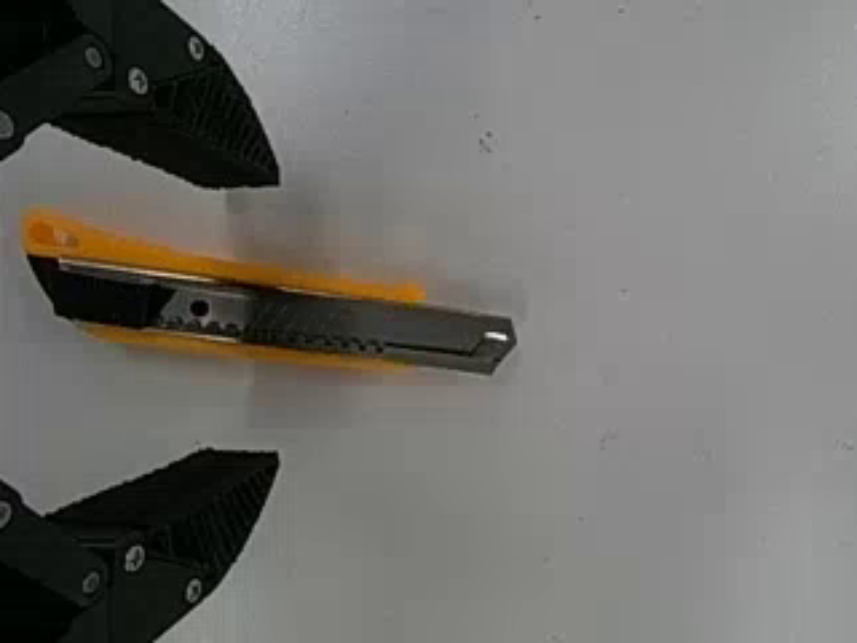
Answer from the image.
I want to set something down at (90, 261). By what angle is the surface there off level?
34°
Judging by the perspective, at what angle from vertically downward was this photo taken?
6°
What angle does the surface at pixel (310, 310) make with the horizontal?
1°
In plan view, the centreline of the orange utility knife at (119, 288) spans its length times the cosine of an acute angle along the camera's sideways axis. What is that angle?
12°
